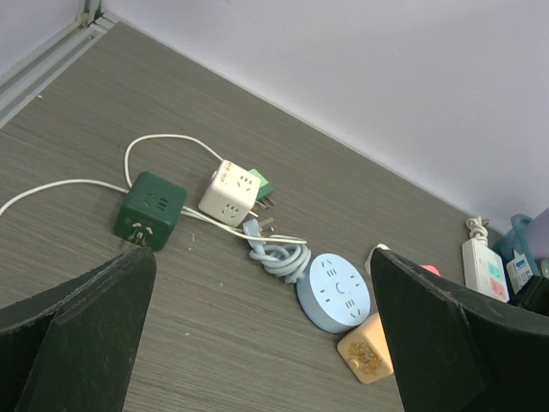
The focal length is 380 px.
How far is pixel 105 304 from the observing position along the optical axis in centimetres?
10.4

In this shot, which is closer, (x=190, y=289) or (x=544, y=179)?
(x=190, y=289)

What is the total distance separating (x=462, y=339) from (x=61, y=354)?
0.09 meters

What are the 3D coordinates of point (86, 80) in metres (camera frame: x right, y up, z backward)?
(-0.262, 0.175, -0.521)

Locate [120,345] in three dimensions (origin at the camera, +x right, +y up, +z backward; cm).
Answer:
(-4.8, -4.3, -11.5)

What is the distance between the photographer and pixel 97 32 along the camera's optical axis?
608mm

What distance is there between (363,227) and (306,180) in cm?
12.4

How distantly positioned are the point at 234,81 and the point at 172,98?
0.557ft

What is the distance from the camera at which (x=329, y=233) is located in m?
0.58

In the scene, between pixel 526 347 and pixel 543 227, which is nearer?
pixel 526 347

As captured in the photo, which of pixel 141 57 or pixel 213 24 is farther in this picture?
pixel 213 24

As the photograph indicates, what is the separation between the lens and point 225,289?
1.419ft

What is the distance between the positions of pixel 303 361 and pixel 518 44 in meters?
0.63

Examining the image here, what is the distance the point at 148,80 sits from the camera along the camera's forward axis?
1.924ft

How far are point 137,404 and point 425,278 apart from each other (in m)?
0.31

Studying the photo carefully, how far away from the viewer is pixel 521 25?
2.039 ft

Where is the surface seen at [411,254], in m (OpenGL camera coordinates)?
(0.239, -0.086, -0.658)

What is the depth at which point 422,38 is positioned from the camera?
65.0 centimetres

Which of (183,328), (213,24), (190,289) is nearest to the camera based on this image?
(183,328)

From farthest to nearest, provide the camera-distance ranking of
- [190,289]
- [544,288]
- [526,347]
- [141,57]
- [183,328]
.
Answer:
[141,57] → [544,288] → [190,289] → [183,328] → [526,347]

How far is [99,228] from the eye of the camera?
400 millimetres

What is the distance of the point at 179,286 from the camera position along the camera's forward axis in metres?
0.41

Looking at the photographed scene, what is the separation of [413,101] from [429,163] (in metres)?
0.16
